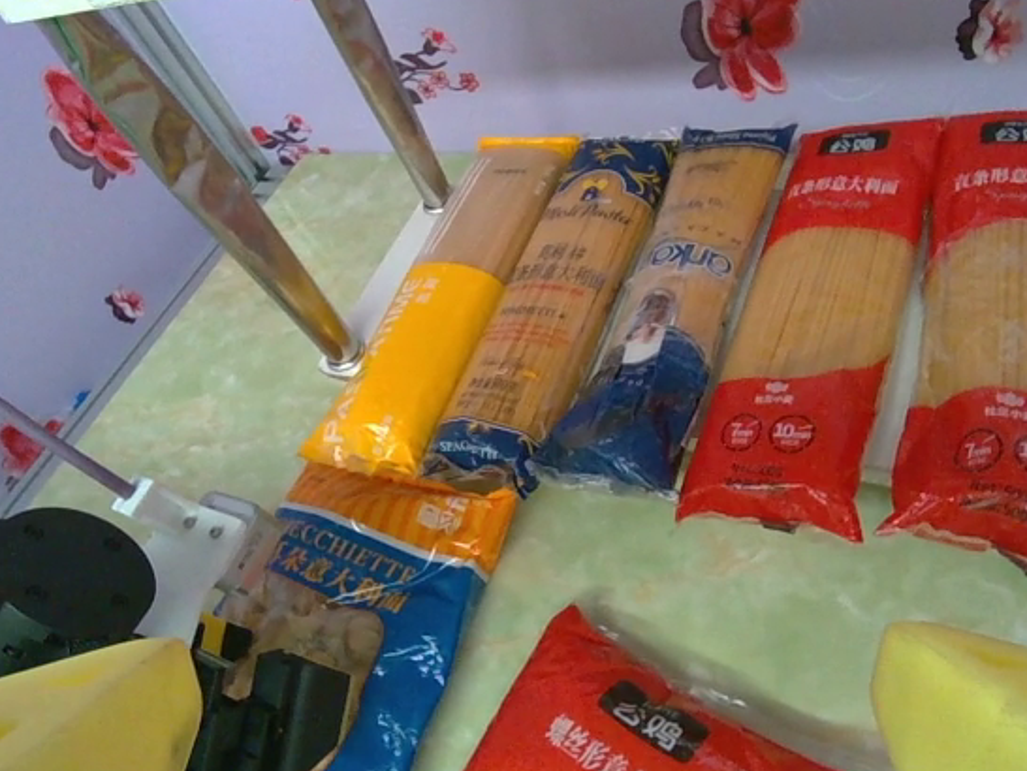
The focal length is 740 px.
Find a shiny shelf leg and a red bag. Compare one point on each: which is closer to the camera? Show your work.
Shiny shelf leg: pixel (149, 115), depth ≈ 36.2 cm
Red bag: pixel (1007, 461), depth ≈ 30.0 cm
Compare the depths: 30.0 < 36.2
Answer: red bag
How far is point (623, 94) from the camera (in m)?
0.62
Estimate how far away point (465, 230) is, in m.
0.52
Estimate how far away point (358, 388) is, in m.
0.45
